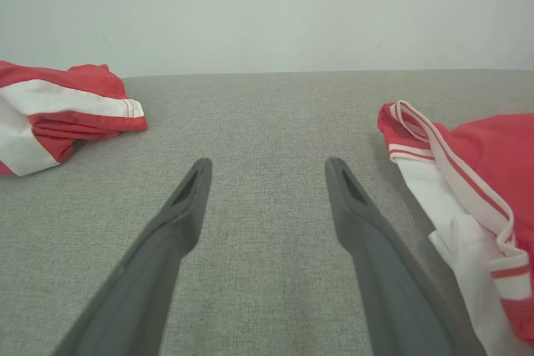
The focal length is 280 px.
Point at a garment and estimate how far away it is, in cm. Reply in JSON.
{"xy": [41, 107], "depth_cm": 24.2}
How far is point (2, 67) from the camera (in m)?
0.241
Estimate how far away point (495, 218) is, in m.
0.164
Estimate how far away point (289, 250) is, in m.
0.192
